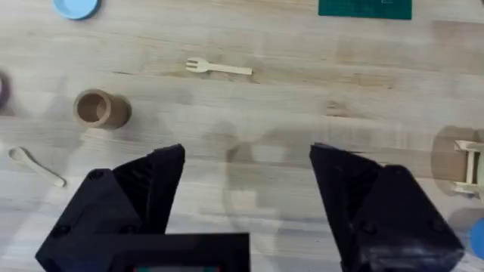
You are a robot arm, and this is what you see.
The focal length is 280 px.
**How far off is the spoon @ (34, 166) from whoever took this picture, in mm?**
462 millimetres

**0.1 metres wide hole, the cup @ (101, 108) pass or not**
yes

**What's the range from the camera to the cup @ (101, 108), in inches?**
17.4 inches

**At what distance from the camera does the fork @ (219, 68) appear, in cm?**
47.1 centimetres

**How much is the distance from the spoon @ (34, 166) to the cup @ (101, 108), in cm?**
15.8 centimetres

